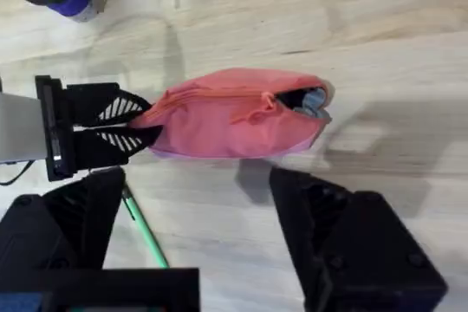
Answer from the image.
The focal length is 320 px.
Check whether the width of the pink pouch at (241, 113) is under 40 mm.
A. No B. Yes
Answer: A.
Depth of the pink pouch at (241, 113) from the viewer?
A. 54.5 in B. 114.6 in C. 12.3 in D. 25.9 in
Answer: C.
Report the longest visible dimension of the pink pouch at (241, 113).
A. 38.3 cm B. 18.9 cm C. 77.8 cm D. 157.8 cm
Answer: B.
